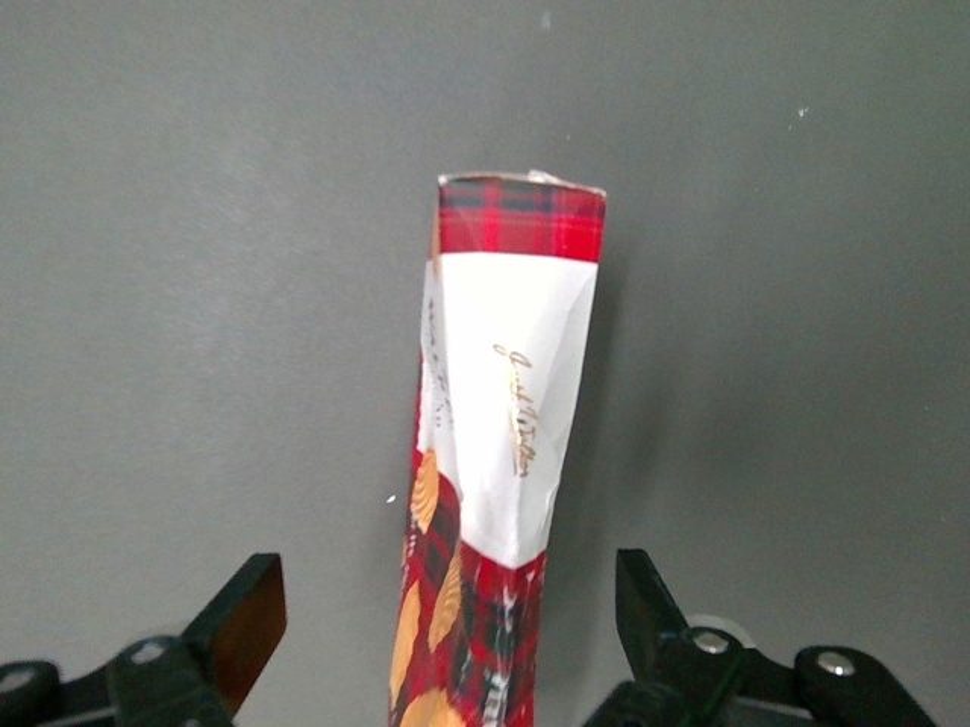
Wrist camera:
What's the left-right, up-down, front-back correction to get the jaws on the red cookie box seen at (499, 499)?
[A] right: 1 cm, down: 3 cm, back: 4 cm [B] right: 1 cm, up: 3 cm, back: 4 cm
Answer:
[B]
